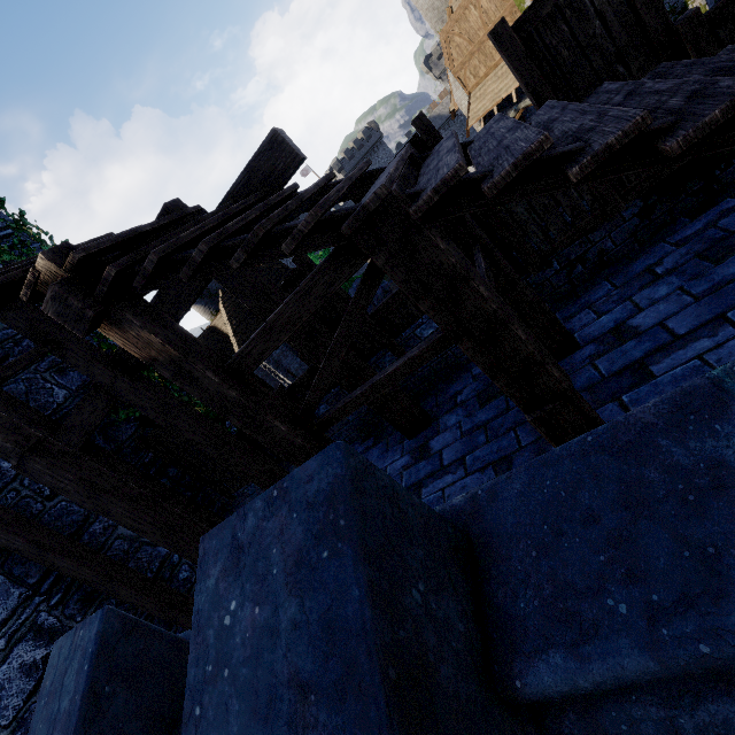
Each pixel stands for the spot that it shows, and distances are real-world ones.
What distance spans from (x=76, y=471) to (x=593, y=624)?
4994 mm

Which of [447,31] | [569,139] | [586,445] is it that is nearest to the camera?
[586,445]

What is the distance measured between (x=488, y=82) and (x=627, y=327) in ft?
69.0

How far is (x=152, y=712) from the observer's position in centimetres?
292

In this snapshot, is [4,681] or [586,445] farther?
[4,681]

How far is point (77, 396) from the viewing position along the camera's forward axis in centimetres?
693

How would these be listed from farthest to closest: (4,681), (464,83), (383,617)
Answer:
(464,83)
(4,681)
(383,617)

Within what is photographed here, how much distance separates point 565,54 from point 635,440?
143 inches

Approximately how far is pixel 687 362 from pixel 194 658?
3.86m

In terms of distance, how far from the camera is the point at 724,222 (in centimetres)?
349

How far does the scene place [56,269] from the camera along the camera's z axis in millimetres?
2590

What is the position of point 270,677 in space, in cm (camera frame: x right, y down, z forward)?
(-39, 125, 148)

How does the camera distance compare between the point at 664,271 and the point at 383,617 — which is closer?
the point at 383,617

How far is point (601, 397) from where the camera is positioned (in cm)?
328

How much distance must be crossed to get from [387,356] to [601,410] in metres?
2.81

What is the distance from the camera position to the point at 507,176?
1763mm

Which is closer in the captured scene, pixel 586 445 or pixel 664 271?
pixel 586 445

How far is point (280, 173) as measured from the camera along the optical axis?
3.88m

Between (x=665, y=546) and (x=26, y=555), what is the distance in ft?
23.7

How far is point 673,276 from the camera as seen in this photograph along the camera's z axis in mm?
3537

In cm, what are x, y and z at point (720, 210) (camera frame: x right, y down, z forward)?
(351, -156, 365)

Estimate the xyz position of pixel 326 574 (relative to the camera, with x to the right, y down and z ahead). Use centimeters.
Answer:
(-16, 82, 146)

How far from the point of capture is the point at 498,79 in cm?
1817
